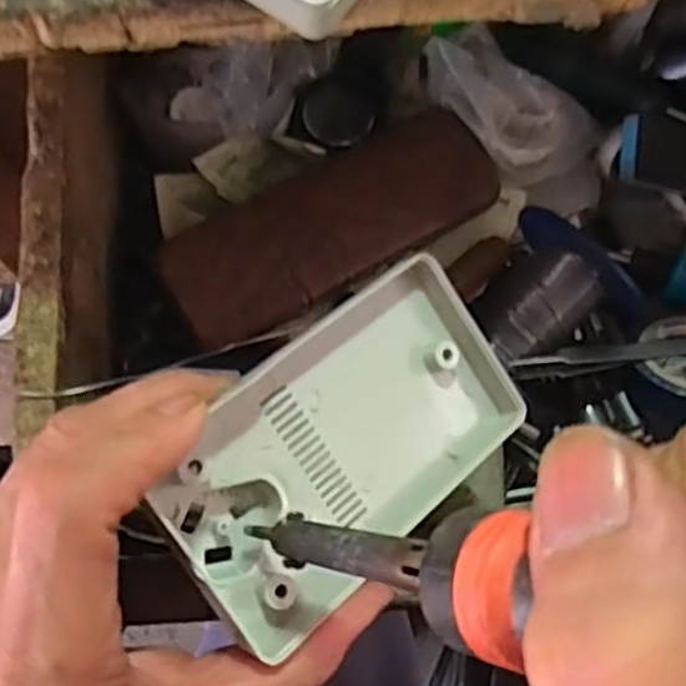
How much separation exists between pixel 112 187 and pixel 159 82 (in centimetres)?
4.9

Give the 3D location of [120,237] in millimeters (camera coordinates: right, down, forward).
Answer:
(-98, -46, 359)

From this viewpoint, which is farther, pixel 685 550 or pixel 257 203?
pixel 257 203

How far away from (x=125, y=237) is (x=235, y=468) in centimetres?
16.8

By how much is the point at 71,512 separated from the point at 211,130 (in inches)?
8.73

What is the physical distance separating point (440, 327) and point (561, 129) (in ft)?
0.466

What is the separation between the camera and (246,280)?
1.085 feet

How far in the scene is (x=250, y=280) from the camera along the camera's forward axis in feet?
1.086

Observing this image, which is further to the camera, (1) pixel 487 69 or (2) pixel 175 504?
(1) pixel 487 69

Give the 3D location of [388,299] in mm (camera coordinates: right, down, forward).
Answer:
(15, -14, 266)

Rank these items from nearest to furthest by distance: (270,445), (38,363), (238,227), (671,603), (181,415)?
(671,603)
(181,415)
(270,445)
(38,363)
(238,227)

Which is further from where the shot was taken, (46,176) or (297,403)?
(46,176)

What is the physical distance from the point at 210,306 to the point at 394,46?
0.146 m

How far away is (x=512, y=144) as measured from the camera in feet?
1.160

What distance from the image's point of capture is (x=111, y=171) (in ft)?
1.152

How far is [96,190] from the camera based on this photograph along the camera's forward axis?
0.325 meters

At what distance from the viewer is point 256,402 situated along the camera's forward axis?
0.237m

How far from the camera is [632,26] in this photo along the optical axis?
38.4cm

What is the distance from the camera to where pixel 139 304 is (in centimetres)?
36.7

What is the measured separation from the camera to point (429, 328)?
267 millimetres

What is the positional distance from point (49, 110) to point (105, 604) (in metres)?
0.182

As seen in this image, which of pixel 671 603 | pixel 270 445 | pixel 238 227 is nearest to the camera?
pixel 671 603

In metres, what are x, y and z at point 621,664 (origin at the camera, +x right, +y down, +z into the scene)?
(0.031, 0.036, 0.093)
